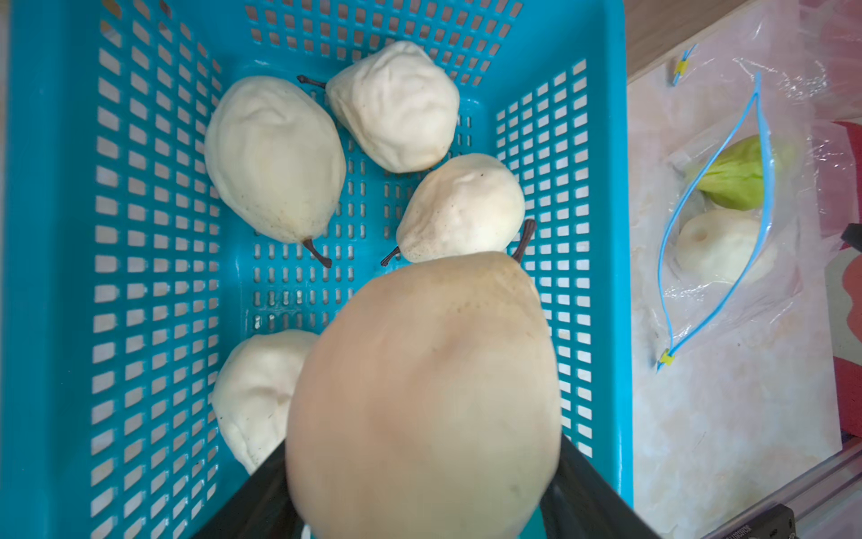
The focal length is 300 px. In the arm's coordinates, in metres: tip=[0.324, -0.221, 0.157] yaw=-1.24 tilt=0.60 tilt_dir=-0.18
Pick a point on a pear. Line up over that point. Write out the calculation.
Pear: at (423, 440)
Where the gripper would land: (425, 434)
Gap right in the image: about -0.012 m
Gap up in the image: about 0.016 m
Image right, in the arm's axes = (cos(yaw), sin(yaw)) = (cos(-1.24), sin(-1.24)) = (0.325, -0.946)
Image up, in the arm's axes = (-sin(yaw), cos(yaw)) = (0.946, 0.325)
Move = gap right * image right + gap up * image up = -0.012 * (0.325, -0.946) + 0.016 * (0.946, 0.325) = (0.011, 0.017) m
Goal = tip + move = (0.324, -0.221) + (0.011, 0.017) = (0.335, -0.204) m
Length of the move = sqrt(0.011^2 + 0.017^2) = 0.02025 m
Lined up before the move (within 0.02 m)? 0.02025 >= 0.02, so no
